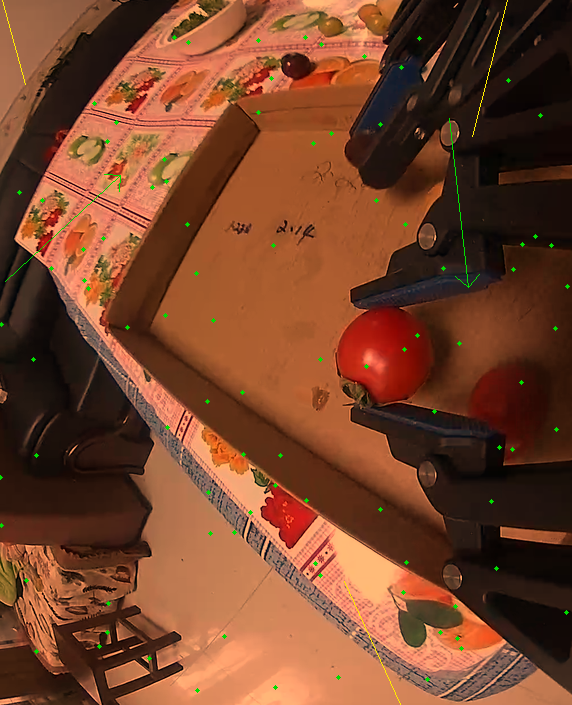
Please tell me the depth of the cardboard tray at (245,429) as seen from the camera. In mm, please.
166
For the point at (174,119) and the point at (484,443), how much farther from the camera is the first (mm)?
268
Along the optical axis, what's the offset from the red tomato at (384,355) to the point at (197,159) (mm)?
120
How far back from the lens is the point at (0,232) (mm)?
995
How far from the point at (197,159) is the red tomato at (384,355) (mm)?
210
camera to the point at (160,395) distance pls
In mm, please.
239
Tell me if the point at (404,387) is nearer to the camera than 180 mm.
Yes
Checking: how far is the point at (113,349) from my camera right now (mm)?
289
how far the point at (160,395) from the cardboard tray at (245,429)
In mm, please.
102
